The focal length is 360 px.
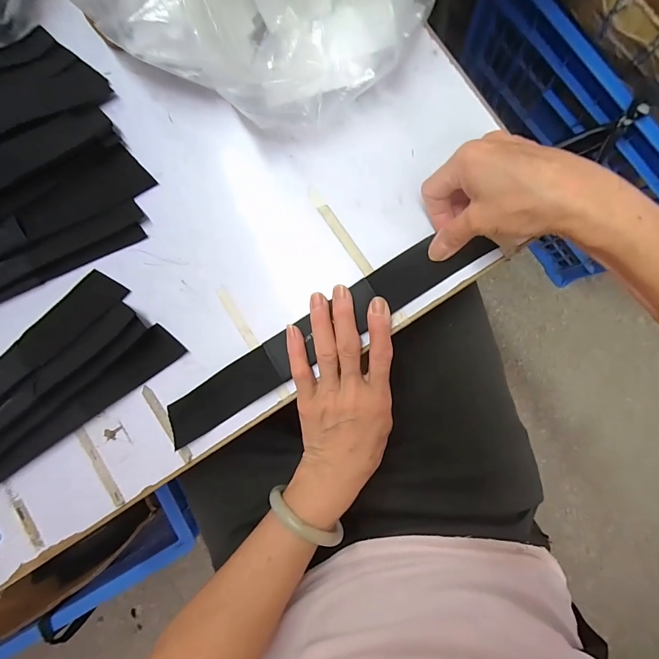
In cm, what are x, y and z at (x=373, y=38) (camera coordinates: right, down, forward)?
(3.4, -22.5, 27.5)

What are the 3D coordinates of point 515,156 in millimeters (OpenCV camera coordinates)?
(114, -106, 219)

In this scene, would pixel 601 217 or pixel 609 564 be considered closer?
pixel 601 217

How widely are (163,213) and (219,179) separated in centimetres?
6.0

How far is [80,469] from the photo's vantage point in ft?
1.123

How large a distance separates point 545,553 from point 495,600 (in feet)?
0.278

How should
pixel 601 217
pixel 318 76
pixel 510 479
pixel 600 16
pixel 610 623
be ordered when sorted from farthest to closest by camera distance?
1. pixel 610 623
2. pixel 600 16
3. pixel 510 479
4. pixel 318 76
5. pixel 601 217

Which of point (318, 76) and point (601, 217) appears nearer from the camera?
point (601, 217)

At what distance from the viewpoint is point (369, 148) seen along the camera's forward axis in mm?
313

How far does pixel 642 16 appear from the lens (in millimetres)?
492

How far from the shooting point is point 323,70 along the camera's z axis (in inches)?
11.05

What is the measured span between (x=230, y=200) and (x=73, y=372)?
0.656 ft

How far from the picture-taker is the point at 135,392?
31.7 centimetres

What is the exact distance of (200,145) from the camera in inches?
12.89

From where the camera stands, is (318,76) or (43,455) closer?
(318,76)

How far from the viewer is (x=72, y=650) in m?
1.230

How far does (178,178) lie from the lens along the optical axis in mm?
328

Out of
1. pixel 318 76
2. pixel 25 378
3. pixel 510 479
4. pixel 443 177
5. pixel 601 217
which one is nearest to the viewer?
pixel 601 217

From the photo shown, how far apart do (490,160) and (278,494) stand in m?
0.294

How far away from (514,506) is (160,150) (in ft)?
1.558

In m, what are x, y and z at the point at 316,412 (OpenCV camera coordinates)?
(-0.011, 0.069, 0.296)

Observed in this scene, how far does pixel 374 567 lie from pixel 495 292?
0.887 metres

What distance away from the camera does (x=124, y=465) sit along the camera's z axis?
0.317 metres
